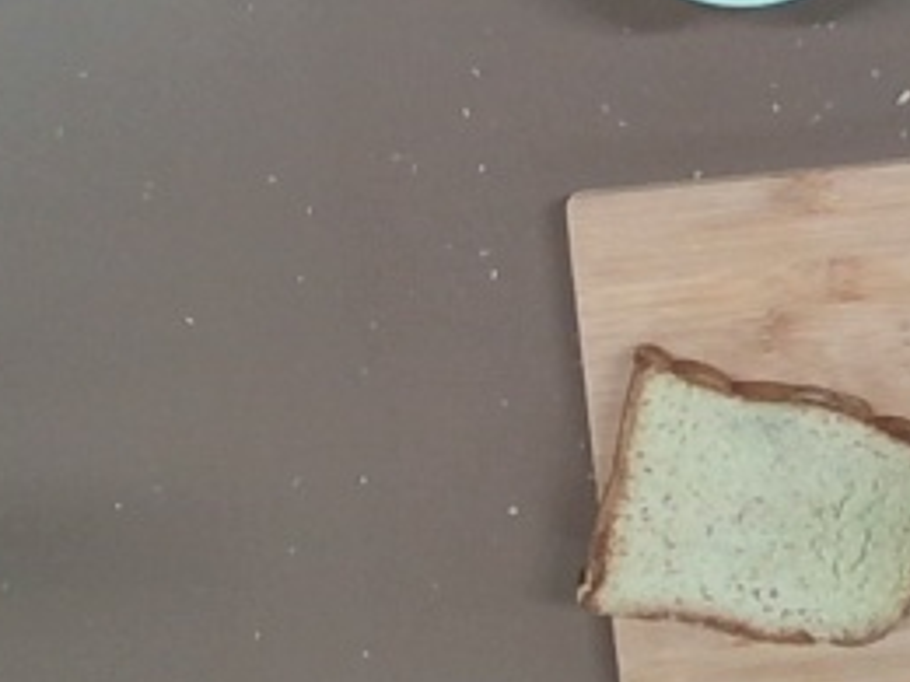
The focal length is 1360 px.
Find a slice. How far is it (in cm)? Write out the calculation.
Pixel: (771, 512)
Opposite edges: (742, 635), (800, 386)
Size in pixels = sqrt((800 - 742)^2 + (635 - 386)^2) = 256 px
Real size: about 11.0 cm
Depth = focal length * real size / size in pixels = 1360 * 11.0 / 256 = 58.4 cm
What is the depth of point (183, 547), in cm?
59.9
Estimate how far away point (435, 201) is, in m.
0.57
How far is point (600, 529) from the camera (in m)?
0.58
